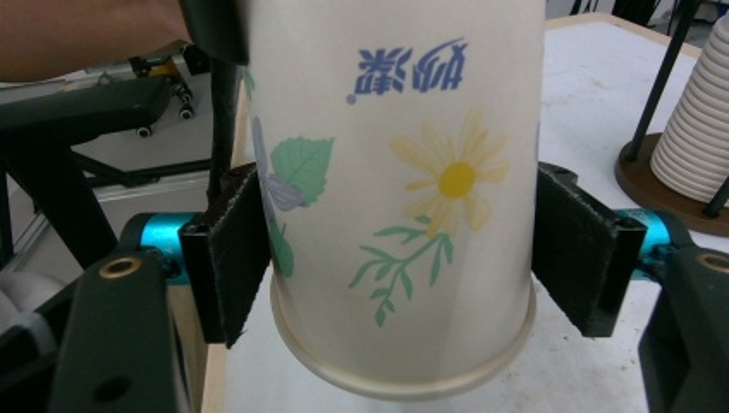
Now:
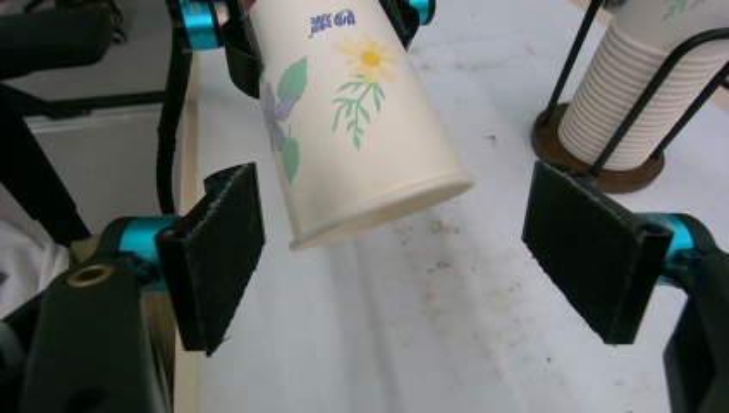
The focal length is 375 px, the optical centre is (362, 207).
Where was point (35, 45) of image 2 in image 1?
[100, 111]
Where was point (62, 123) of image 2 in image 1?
[133, 190]
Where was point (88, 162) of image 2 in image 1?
hidden
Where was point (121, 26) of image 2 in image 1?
[191, 104]
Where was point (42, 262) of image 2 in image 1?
hidden
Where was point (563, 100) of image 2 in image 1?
[652, 131]
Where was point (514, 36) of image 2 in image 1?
[577, 72]
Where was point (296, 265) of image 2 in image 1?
hidden
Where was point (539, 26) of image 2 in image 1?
[603, 60]
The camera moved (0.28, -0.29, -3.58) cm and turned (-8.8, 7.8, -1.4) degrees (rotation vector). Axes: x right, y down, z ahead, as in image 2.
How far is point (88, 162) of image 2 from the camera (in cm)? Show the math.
Match in image 1: hidden, so can't triangulate
Depth by eye ≈ 124.1 cm
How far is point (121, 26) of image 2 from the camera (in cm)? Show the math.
Match in image 1: (191, 104)
Lens distortion: small
With the camera's turn undone = (191, 104) rotated by (8.8, -7.8, 1.4) degrees = (115, 22)
Disparity in x = 115 − 121 = -6 px, too small to triangulate
Depth by eye ≈ 182.1 cm
